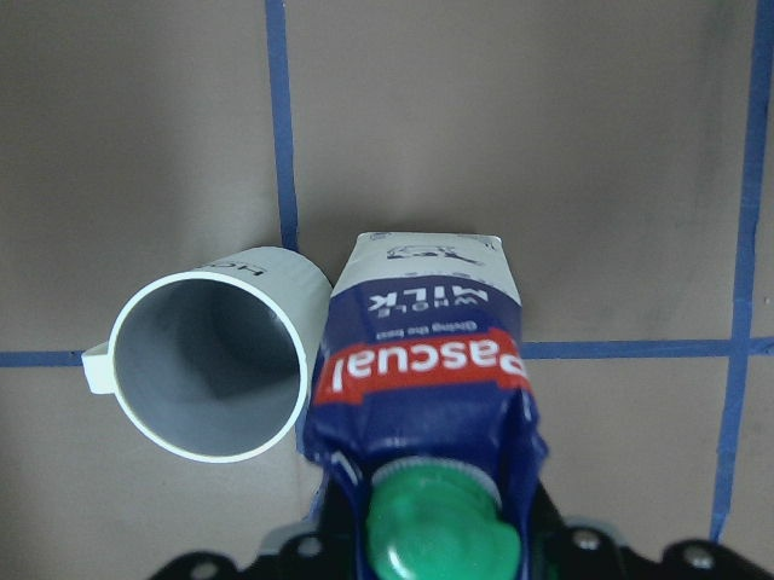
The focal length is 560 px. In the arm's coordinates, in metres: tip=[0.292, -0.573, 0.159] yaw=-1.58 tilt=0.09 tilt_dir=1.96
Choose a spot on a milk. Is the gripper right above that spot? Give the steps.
Milk: pixel (423, 351)
Where the gripper would land: (434, 350)
Gap right in the picture ≈ -0.001 m
Gap up in the picture ≈ 0.044 m
Picture right, in the arm's axes = (cos(yaw), sin(yaw)) = (cos(-1.58), sin(-1.58)) = (-0.009, -1.000)
Picture up, in the arm's axes = (-sin(yaw), cos(yaw)) = (1.000, -0.009)
Move = gap right × picture right + gap up × picture up = -0.001 × (-0.009, -1.000) + 0.044 × (1.000, -0.009) = (0.044, 0.001) m
Goal = tip + move = (0.292, -0.573) + (0.044, 0.001) = (0.336, -0.572) m
Length of the move = √(0.044² + 0.001²) = 0.044 m
Lined up (within 0.02 m)? 0.044 ≥ 0.02, so no
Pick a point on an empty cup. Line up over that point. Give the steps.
Empty cup: pixel (204, 363)
Where the gripper would land: (434, 350)
Gap right in the picture ≈ -0.121 m
Gap up in the picture ≈ 0.001 m
Picture right, in the arm's axes = (cos(yaw), sin(yaw)) = (cos(-1.58), sin(-1.58)) = (-0.009, -1.000)
Picture up, in the arm's axes = (-sin(yaw), cos(yaw)) = (1.000, -0.009)
Move = gap right × picture right + gap up × picture up = -0.121 × (-0.009, -1.000) + 0.001 × (1.000, -0.009) = (0.002, 0.121) m
Goal = tip + move = (0.292, -0.573) + (0.002, 0.121) = (0.294, -0.452) m
Length of the move = √(0.002² + 0.121²) = 0.121 m
Lined up before moving (within 0.02 m)? 0.121 ≥ 0.02, so no
